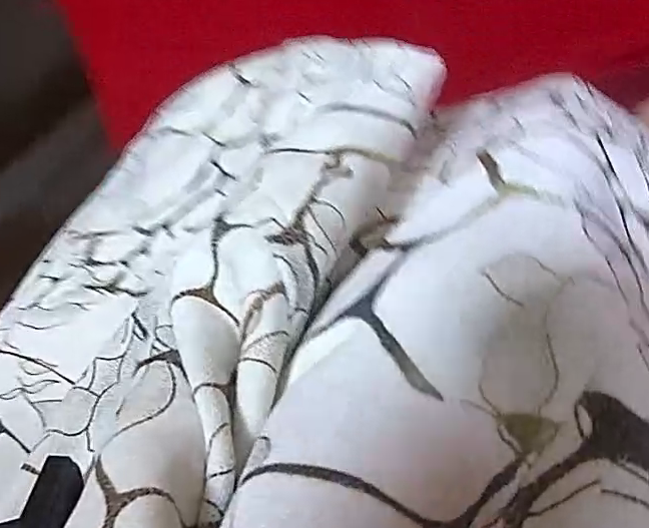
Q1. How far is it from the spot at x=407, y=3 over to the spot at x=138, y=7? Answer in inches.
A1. 8.7 inches

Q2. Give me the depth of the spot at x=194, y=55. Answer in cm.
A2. 45.7 centimeters

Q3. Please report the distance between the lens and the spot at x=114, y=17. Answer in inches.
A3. 18.6 inches

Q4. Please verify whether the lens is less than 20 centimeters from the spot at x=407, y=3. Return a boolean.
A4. false

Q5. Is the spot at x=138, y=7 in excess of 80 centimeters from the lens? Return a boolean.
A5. false

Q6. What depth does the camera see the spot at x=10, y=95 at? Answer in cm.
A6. 60.3 centimeters

